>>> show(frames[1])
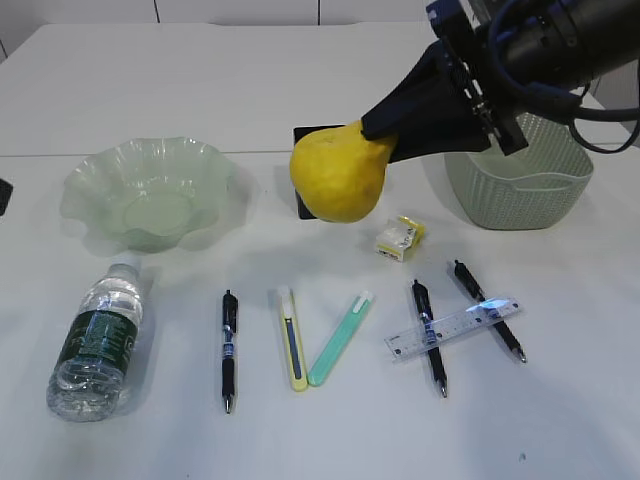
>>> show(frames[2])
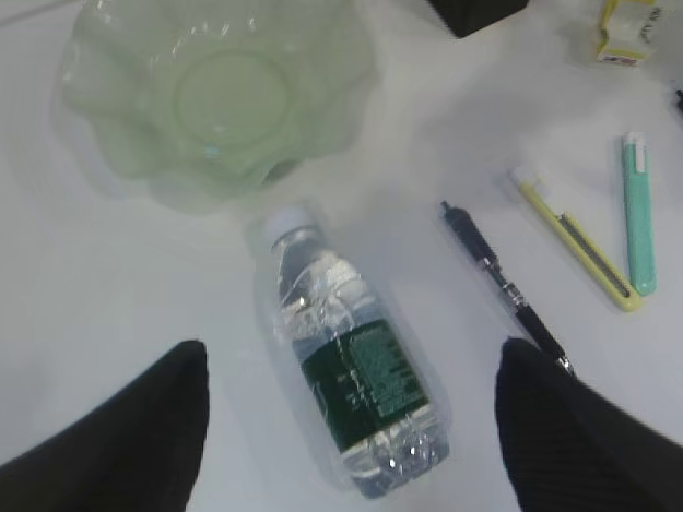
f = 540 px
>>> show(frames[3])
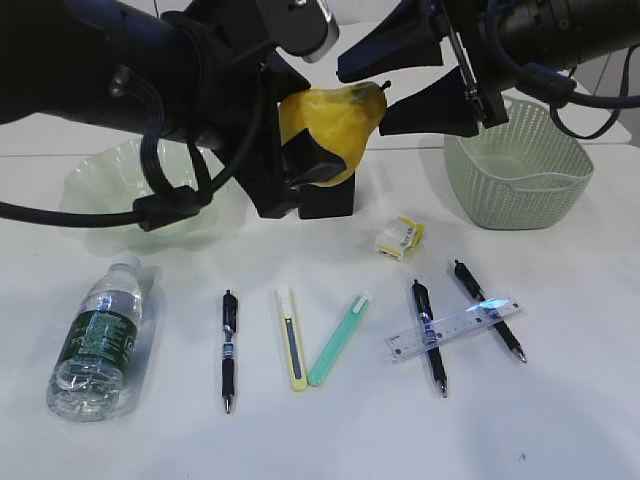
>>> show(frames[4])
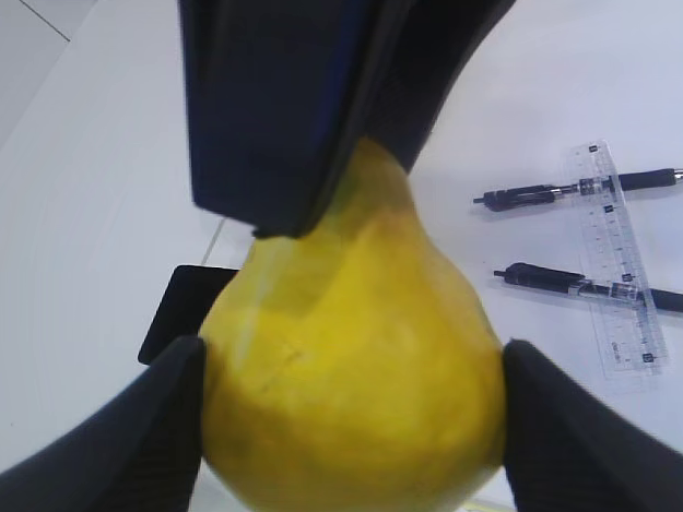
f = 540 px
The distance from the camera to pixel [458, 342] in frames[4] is 9.9 centimetres.
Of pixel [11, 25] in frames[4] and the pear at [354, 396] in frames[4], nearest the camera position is the pear at [354, 396] in frames[4].
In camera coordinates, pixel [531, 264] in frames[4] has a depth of 37.0 centimetres.
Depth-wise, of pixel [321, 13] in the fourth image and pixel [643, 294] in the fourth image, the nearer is pixel [321, 13] in the fourth image.
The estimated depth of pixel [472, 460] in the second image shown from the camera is 33.8 centimetres.
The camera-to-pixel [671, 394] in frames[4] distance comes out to 30.1 centimetres.
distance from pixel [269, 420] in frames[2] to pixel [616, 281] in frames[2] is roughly 25.3 centimetres
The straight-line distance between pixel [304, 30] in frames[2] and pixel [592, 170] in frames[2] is 25.2 centimetres.
